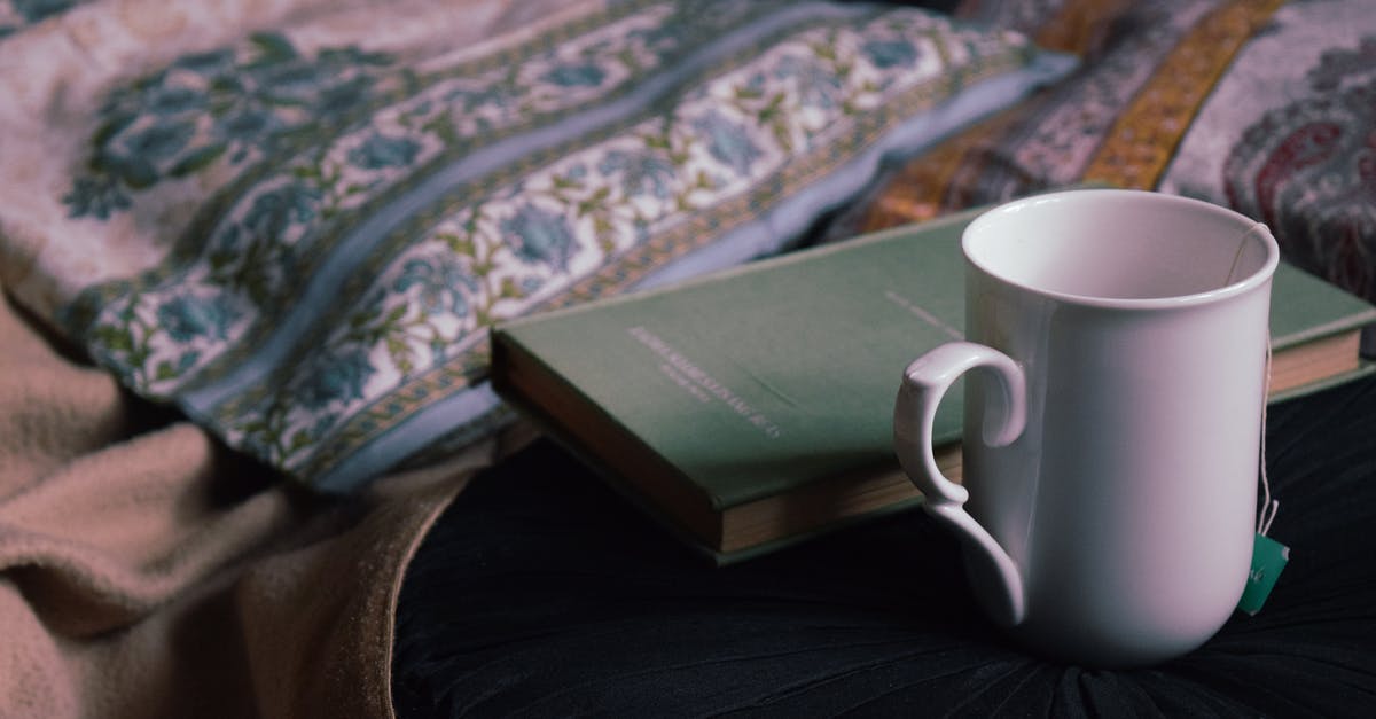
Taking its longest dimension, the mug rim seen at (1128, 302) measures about 8 cm.
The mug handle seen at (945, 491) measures 3 cm across.
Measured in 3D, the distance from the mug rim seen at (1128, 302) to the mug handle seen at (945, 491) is 7 cm.
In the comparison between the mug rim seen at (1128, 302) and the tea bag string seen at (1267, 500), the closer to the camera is the mug rim.
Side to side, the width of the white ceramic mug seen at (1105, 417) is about 9 cm.
